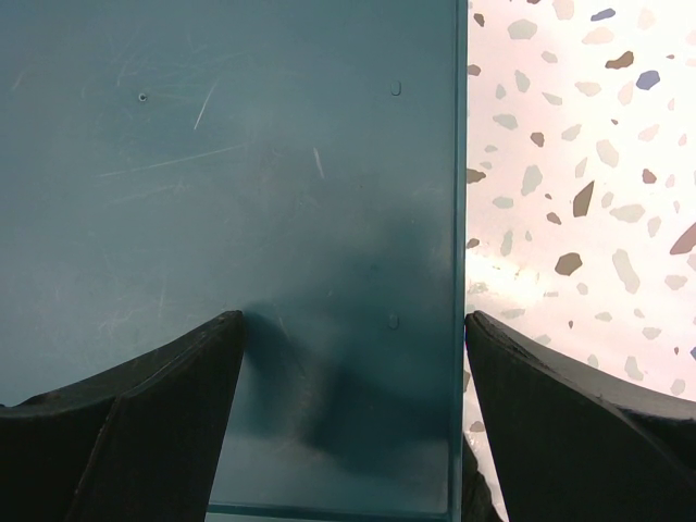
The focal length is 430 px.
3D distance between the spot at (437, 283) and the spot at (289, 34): 0.101 meters.
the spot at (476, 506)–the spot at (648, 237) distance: 0.210 meters.
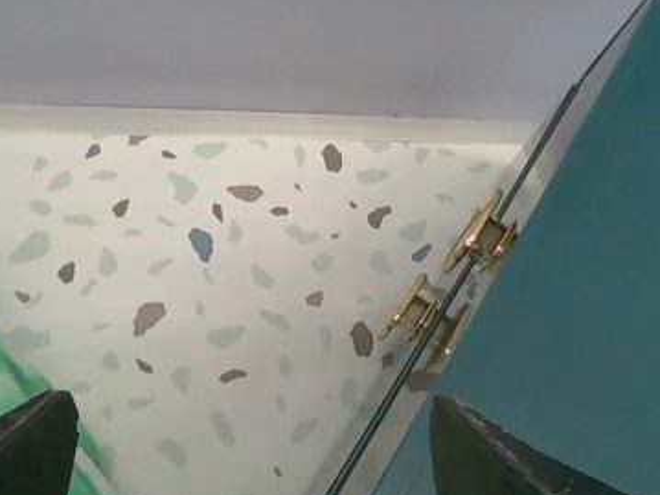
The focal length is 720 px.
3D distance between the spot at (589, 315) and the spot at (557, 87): 0.299 meters.
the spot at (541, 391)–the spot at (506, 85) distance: 0.311 meters.
